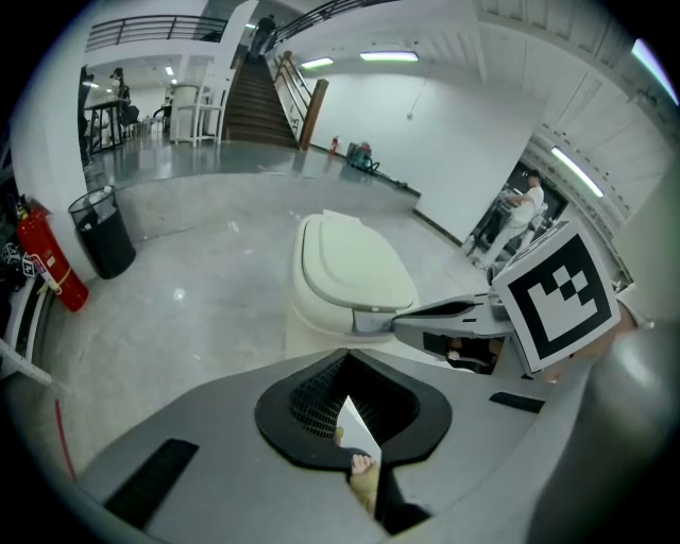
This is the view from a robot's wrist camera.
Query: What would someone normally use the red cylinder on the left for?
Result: Putting out fires
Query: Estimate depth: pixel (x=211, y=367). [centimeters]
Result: ~34.6 centimeters
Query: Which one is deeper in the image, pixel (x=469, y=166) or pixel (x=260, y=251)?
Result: pixel (x=469, y=166)
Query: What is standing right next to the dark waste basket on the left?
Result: A red fire extinguisher
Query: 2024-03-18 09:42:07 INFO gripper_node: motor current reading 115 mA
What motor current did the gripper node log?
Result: 115 mA
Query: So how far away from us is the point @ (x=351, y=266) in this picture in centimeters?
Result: ~23.1 centimeters
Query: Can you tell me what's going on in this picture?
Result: A fisheye view from a gripper shows a large indoor space with a pale toilet with its lid closed, a wooden staircase, a fire extinguisher and a few people in the background.
